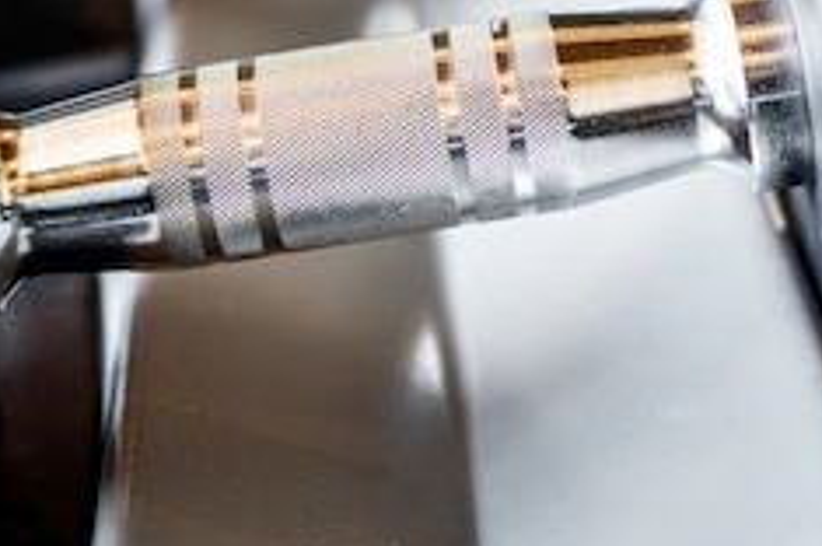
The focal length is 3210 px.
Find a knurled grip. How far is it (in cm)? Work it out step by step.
Pixel: (358, 141)
Opposite edges: (148, 173), (568, 110)
Apparent size = √((568 − 148)² + (173 − 110)²) = 425 px
True size ≈ 7.0 cm
Distance from the camera = focal length × true size / apparent size = 3210 × 7.0 / 425 = 52.9 cm
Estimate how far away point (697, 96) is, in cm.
52.3
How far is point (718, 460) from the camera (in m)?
0.52
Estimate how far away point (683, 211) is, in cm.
56.6
